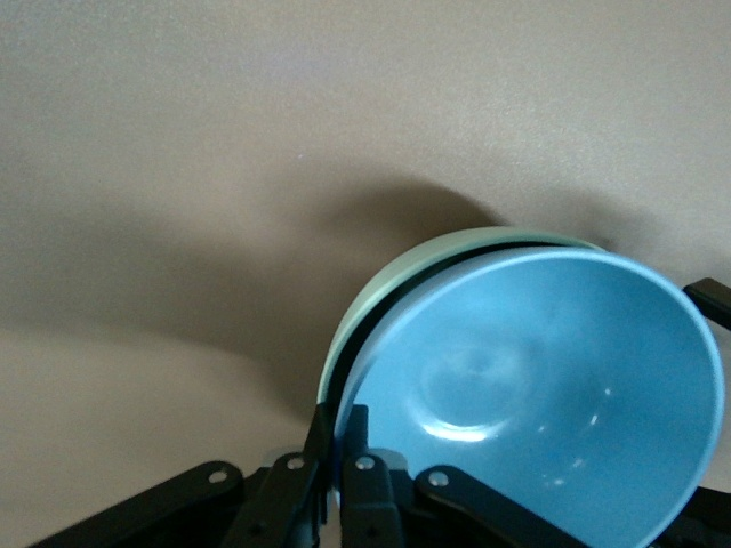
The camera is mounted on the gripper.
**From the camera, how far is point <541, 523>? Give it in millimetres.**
~95 mm

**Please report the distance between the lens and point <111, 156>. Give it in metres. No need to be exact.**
~0.17 m

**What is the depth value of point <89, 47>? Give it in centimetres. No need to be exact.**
~15 cm

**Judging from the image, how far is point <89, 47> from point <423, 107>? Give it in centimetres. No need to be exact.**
~12 cm

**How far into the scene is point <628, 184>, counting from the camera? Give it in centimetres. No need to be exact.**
~20 cm

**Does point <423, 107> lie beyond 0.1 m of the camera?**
Yep

